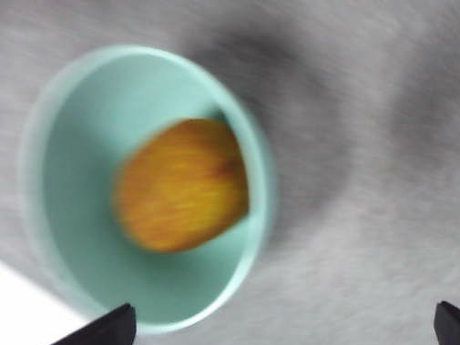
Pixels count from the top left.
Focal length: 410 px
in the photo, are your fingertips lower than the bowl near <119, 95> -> yes
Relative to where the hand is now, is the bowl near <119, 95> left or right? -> left
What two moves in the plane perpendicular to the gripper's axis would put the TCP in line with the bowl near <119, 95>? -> 8.0 centimeters to the left and 5.5 centimeters up
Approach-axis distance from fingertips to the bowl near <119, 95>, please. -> 10.3 centimeters
